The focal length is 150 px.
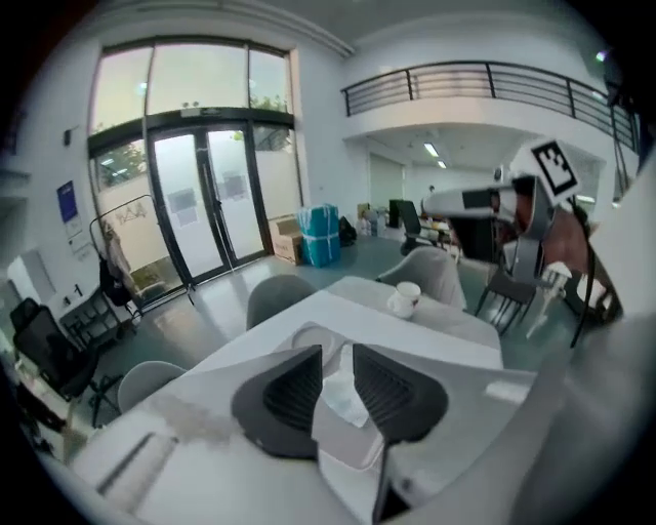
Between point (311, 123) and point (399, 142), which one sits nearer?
point (311, 123)

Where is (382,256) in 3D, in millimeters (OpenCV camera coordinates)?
(858, -176, 2571)

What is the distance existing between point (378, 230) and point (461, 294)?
145.41 inches

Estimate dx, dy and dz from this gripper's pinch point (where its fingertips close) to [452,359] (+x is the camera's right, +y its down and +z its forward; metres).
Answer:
(0.287, 0.174, 0.181)

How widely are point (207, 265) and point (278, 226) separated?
4.251 feet

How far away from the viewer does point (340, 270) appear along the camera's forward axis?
2178 mm

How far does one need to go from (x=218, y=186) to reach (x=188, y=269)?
132.4cm

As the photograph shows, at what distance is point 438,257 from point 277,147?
117.78 inches

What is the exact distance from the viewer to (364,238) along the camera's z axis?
134.63 inches

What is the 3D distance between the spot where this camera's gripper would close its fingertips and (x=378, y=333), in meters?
0.34

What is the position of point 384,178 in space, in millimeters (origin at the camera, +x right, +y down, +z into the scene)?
(1717, -2909, 4549)

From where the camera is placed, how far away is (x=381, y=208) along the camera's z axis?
14.318 feet

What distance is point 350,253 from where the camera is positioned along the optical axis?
8.853 feet

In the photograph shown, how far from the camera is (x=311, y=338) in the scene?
32.1 centimetres

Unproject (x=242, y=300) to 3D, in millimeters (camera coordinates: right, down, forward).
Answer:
(-1066, 400, 1658)

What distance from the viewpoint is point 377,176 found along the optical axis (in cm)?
423.8

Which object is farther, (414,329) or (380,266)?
(380,266)

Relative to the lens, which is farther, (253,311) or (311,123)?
(311,123)

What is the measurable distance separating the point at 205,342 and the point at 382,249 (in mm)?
2929

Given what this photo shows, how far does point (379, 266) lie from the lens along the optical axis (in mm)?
2259

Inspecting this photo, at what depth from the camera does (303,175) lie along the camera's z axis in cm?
264.9

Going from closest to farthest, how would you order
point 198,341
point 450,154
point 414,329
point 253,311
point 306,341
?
point 306,341
point 414,329
point 253,311
point 198,341
point 450,154

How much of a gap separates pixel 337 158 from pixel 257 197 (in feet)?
6.19

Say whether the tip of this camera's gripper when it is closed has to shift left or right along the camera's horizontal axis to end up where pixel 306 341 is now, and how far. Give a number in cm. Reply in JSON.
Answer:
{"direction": "left", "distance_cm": 6.4}

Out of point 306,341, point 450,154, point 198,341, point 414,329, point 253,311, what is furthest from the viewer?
point 450,154

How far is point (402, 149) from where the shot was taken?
12.786 ft

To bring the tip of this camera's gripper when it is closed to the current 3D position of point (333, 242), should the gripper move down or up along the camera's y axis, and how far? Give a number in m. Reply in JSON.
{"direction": "up", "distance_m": 0.425}
